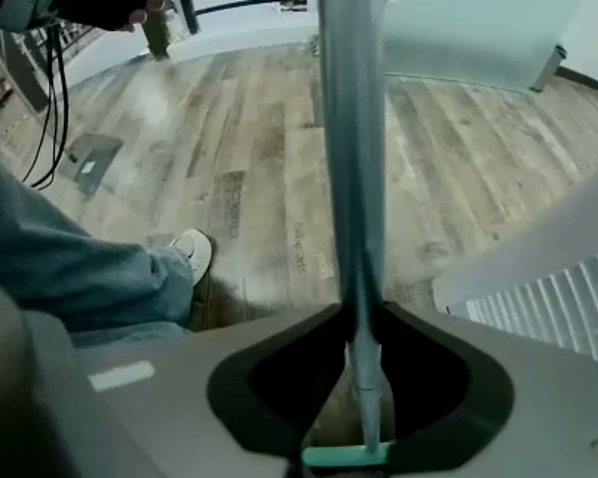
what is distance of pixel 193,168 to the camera 65.0 cm
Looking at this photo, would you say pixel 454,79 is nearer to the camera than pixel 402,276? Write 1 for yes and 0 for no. 0
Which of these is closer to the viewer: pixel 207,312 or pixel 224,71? pixel 207,312
